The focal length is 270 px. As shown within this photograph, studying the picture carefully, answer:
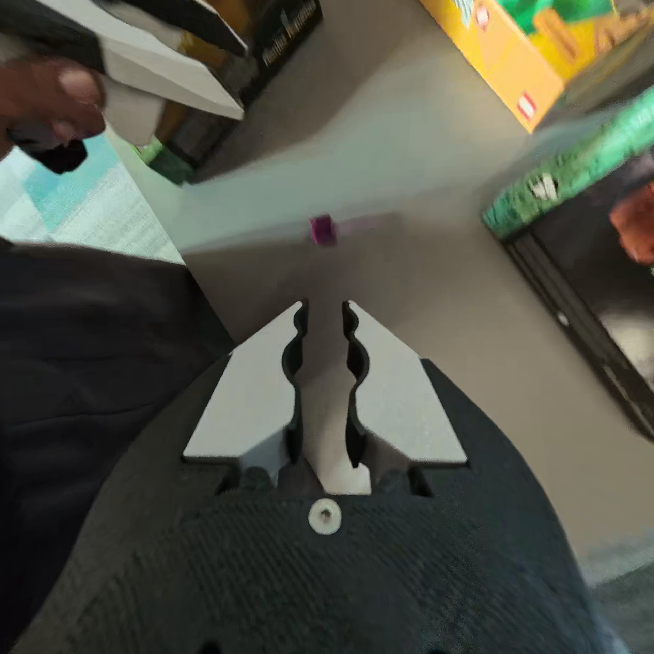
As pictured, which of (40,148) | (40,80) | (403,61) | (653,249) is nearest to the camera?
(40,80)

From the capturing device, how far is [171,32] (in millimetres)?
171

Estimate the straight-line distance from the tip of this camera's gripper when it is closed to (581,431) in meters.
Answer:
0.31

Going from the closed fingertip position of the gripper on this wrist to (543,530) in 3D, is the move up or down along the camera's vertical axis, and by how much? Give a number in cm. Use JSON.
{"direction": "down", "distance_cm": 5.3}

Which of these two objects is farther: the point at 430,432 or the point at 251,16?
the point at 251,16

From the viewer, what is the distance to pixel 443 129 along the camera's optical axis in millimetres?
295

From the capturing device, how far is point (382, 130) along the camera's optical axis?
31.0cm

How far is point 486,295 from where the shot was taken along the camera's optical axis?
0.959ft

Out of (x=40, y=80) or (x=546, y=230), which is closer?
(x=40, y=80)

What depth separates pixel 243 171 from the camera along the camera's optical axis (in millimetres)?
351

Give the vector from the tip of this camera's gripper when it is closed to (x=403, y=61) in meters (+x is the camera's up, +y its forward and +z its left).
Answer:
(0.277, 0.148, -0.084)

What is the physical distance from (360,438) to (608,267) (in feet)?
0.88

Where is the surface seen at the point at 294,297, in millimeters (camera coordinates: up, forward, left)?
(37, 343, 40)

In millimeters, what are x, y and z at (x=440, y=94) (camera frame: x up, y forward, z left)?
(249, 294, -122)

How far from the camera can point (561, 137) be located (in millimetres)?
270

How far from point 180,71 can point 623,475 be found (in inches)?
18.73

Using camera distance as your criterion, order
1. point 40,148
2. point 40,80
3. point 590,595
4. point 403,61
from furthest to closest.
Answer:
point 590,595, point 403,61, point 40,148, point 40,80

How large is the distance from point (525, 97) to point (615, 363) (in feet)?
0.83

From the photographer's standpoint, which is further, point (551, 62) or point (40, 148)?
point (551, 62)

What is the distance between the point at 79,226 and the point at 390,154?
63.61 inches

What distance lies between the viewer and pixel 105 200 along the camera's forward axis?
4.143 ft

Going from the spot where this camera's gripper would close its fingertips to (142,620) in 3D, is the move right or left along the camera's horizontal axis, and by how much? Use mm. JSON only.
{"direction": "left", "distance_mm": 26}

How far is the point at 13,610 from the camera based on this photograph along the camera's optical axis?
0.472 feet

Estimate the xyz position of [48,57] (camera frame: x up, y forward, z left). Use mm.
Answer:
(134, 136, 138)

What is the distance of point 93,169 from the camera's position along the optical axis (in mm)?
1267

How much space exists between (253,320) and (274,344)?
10.59 inches

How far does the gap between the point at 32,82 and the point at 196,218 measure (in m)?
0.23
